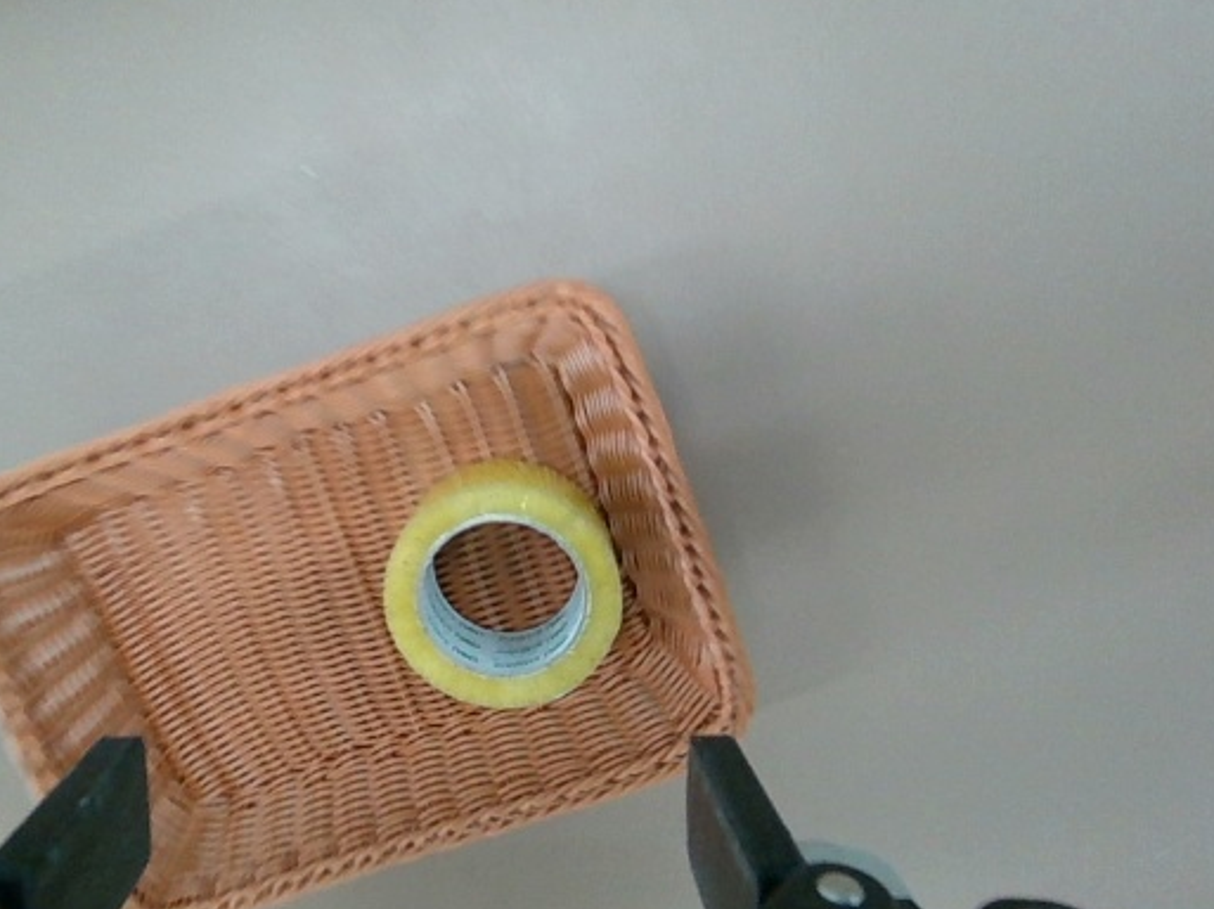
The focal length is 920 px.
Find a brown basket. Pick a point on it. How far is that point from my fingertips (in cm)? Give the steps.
Where the fingertips would meet: pixel (420, 757), depth ≈ 16.4 cm
Brown basket: pixel (169, 583), depth ≈ 48.0 cm
Ahead = object depth - fingertip depth = 48.0 - 16.4 = 31.6 cm
Right of the fingertips ≈ -15.2 cm
Down from the fingertips ≈ 2.8 cm
Distance = √(ahead² + right² + down²) = √(31.6² + (-15.2)² + 2.8²) = 35.2 cm
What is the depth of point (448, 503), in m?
0.423
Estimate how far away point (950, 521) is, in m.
0.475
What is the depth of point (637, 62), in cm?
43.8
